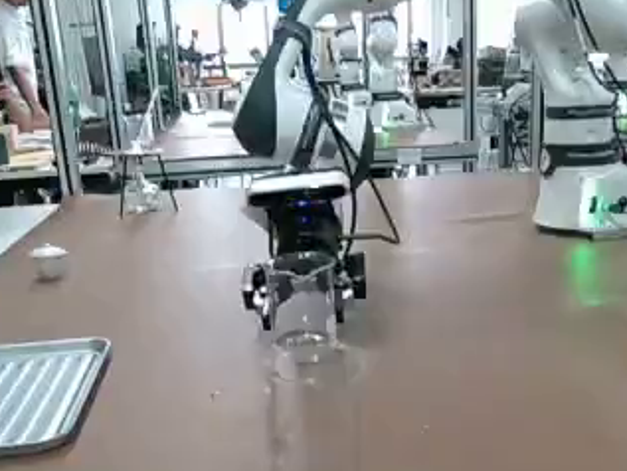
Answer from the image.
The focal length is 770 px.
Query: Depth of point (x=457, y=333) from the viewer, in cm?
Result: 84.7 centimetres
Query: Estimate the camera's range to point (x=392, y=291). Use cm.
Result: 101.3 centimetres
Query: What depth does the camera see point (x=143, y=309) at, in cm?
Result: 100.5 centimetres
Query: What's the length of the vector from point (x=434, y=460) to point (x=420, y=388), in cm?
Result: 13.7 centimetres
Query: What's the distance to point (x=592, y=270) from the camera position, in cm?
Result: 105.1 centimetres
